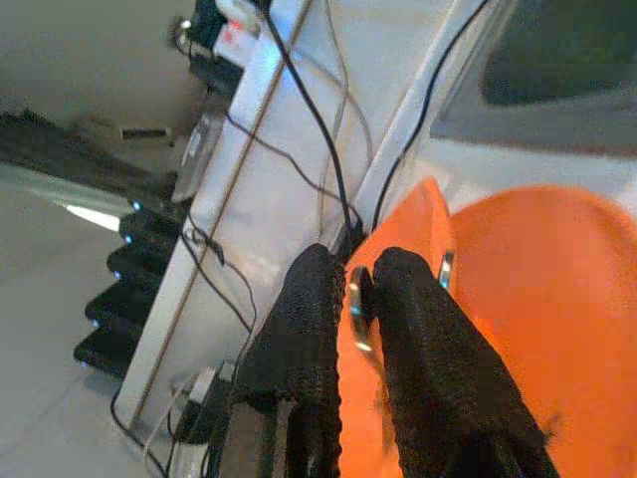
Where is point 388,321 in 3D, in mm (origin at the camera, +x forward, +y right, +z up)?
(81, 14, -16)

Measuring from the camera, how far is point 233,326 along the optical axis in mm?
629

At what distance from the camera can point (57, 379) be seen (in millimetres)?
705

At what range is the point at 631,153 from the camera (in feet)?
0.54

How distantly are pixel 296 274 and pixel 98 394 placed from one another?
2.565 ft

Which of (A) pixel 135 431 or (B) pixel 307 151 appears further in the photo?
(A) pixel 135 431

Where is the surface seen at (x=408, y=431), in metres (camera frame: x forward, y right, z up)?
(0.065, 0.014, -0.031)

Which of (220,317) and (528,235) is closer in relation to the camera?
(528,235)

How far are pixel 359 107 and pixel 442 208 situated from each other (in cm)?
40.0

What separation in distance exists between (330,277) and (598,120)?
18.4cm

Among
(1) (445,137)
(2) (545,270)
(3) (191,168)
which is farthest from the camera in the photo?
(3) (191,168)

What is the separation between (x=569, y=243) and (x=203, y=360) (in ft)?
1.98

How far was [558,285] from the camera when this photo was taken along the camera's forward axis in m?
0.15

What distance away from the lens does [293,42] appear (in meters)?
0.51

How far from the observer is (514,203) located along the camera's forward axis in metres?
0.20

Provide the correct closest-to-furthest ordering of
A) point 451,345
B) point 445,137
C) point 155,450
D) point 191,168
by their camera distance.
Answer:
point 451,345 → point 445,137 → point 191,168 → point 155,450

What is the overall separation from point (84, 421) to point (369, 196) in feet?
1.94

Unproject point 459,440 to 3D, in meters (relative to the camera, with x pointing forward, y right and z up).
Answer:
(0.055, 0.019, -0.028)

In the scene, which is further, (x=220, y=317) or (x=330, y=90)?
(x=220, y=317)

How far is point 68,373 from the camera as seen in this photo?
0.72m

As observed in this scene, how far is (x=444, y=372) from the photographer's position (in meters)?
0.06

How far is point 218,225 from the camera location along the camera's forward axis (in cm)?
58.8

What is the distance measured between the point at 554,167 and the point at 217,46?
1.659 feet
